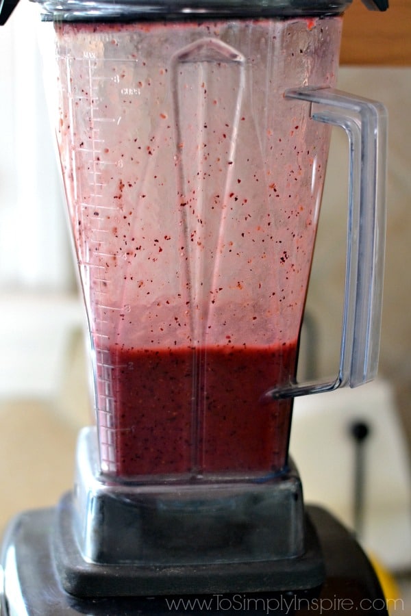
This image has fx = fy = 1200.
Input: From where this photo was taken, how far away is the blender pitcher handle?
Output: About 62.2 cm
Input: Depth to the clear plastic pitcher at pixel (x=198, y=231), please.
Output: About 63.1 cm
Input: How far does the camera sit from the red smoothie at pixel (x=200, y=410)?
Output: About 65.9 cm
Input: I want to know how far pixel (x=155, y=508) is from the camera.
Output: About 65.5 cm
Input: How far into the scene is pixel (x=201, y=74), counting from the camera?
Output: About 60.5 cm
Input: Give me the range from the camera to pixel (x=188, y=390).
Output: About 65.6 cm
